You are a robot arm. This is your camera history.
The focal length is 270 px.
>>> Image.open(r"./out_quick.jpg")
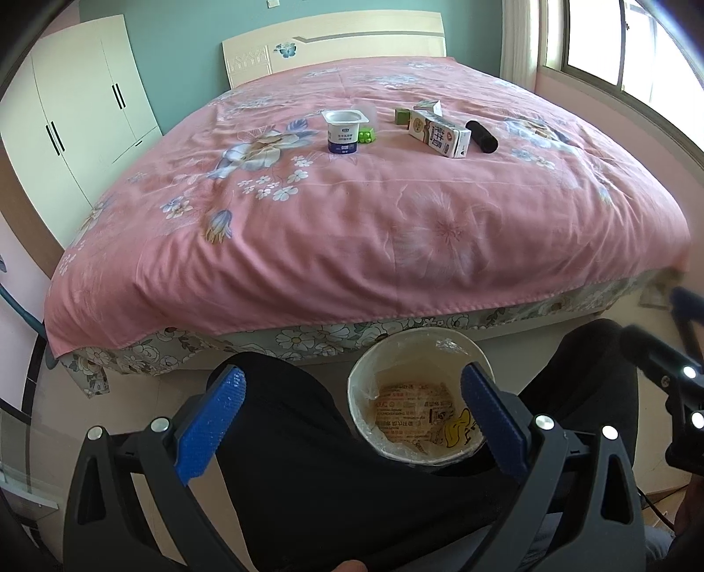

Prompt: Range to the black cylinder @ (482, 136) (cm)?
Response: 34.8

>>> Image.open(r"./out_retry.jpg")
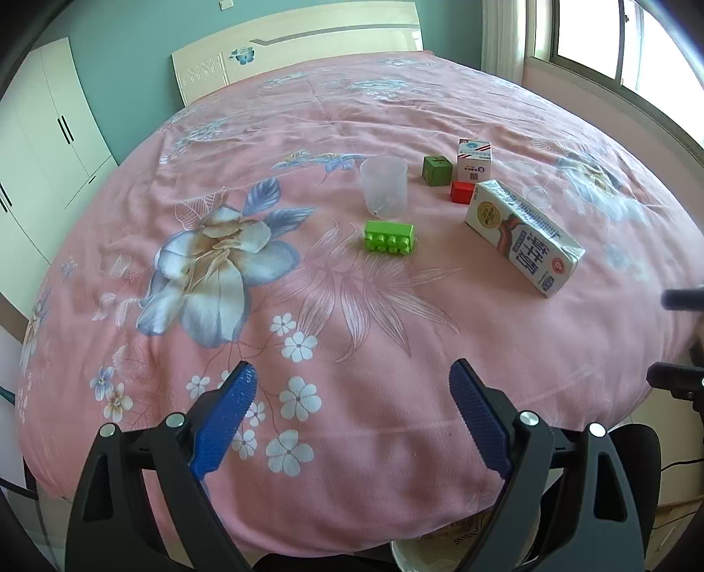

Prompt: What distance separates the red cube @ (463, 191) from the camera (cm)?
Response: 27.5

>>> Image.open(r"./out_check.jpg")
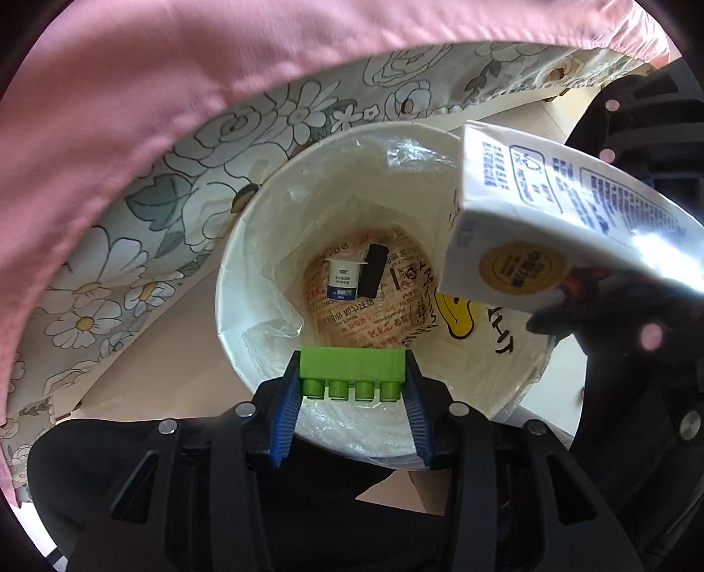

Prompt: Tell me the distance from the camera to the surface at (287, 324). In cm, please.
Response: 23.3

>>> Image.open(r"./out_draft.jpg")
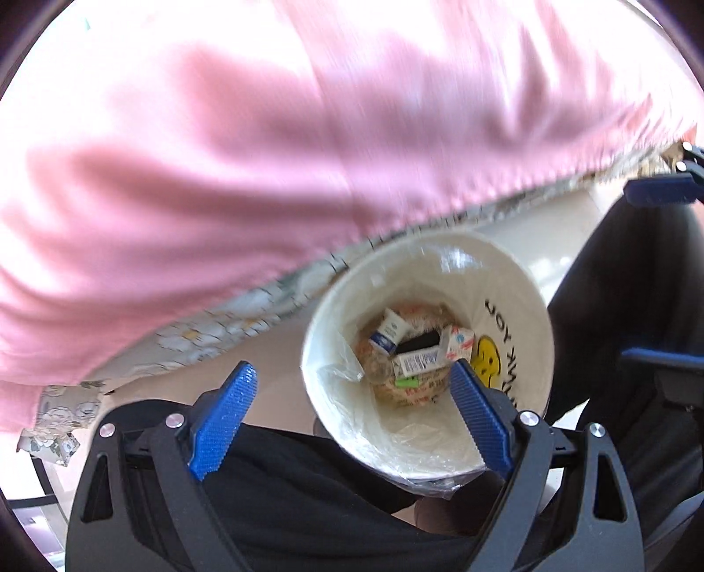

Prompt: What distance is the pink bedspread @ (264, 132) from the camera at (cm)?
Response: 7.2

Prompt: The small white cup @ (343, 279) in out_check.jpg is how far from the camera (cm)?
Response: 39.4

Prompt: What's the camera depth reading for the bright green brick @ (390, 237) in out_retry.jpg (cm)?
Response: 23.4

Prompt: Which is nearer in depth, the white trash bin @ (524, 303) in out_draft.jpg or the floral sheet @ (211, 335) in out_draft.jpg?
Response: floral sheet

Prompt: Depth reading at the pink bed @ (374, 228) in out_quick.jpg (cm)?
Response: 29.8

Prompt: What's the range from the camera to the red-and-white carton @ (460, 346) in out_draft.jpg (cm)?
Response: 40.2

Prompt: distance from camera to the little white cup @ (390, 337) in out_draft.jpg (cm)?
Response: 45.5

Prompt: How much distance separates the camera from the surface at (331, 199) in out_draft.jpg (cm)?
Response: 10.6

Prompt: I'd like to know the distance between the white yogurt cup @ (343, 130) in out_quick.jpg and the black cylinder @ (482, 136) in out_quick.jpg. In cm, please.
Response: 22.3

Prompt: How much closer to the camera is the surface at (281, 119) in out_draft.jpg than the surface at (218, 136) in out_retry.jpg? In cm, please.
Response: 49.1

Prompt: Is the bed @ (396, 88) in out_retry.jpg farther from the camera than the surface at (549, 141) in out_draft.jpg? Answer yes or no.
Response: Yes.

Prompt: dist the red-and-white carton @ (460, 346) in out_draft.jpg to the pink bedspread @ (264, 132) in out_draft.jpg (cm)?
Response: 40.8

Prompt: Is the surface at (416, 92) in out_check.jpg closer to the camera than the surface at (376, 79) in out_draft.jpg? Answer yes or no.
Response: No.

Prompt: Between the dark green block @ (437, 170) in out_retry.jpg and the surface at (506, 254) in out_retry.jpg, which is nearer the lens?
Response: surface at (506, 254) in out_retry.jpg

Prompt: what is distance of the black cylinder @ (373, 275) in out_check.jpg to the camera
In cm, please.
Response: 42.9

